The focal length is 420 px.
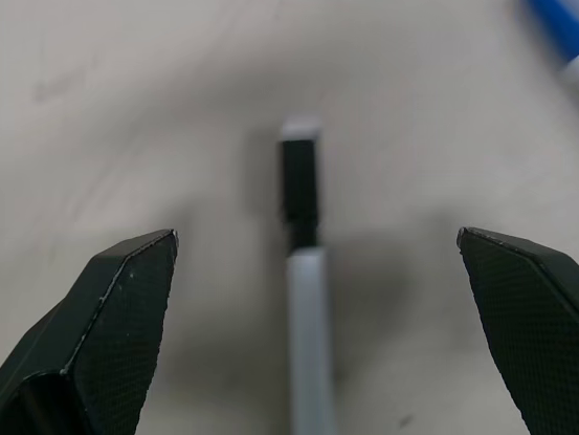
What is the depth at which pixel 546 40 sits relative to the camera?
0.412 ft

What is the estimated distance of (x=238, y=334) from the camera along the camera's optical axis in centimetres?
10.2

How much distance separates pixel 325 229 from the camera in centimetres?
11.0

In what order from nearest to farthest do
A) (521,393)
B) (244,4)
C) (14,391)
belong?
(14,391) → (521,393) → (244,4)

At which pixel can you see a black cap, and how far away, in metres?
(302, 191), 0.110 metres

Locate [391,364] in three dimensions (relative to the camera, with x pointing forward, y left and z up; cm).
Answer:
(9.6, -2.3, -3.4)

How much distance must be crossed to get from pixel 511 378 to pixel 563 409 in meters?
0.013

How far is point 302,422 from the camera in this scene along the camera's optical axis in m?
0.092

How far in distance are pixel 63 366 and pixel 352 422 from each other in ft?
0.208

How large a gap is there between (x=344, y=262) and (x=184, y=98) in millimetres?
72

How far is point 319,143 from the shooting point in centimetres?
11.8

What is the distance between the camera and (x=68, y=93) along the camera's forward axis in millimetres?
134

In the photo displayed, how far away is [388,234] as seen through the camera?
0.108 metres

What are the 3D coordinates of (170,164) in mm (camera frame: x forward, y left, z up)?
(121, 35, 16)

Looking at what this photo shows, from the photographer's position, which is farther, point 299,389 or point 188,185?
point 188,185

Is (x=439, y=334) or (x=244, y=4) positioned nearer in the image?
(x=439, y=334)

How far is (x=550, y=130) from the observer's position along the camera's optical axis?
0.117 m
